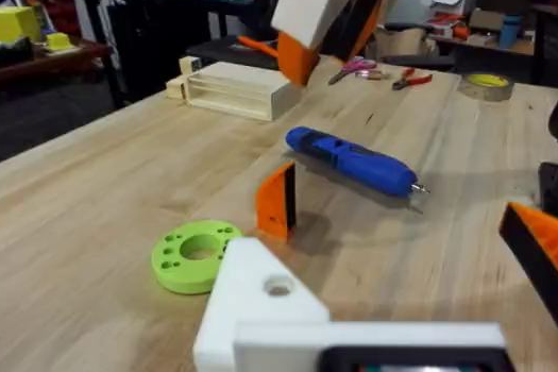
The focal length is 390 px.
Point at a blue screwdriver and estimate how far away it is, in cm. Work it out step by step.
Pixel: (375, 169)
Edges: (351, 177), (364, 148)
Apparent size = sqrt((364 - 351)**2 + (177 - 148)**2) = 32 px
Actual size ~ 4.1 cm
Depth = focal length * actual size / apparent size = 390 * 4.1 / 32 = 50.0 cm
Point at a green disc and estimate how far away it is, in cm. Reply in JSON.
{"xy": [188, 251], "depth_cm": 38.9}
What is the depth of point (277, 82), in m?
0.687
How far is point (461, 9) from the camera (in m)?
2.169
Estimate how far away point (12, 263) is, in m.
0.380
